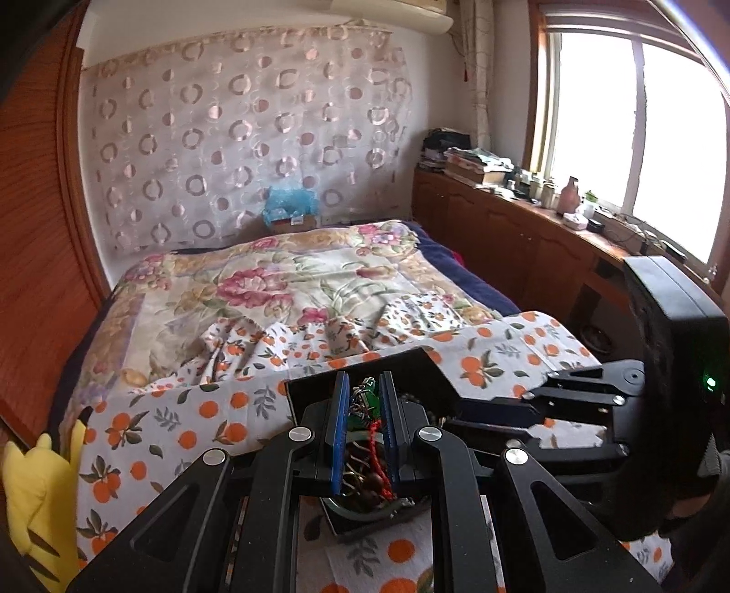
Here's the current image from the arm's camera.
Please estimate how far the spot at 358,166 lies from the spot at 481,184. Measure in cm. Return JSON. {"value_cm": 86.7}
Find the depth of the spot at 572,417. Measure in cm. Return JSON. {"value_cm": 12.6}
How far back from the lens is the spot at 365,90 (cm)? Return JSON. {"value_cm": 149.4}
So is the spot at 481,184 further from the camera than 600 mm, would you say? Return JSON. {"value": true}
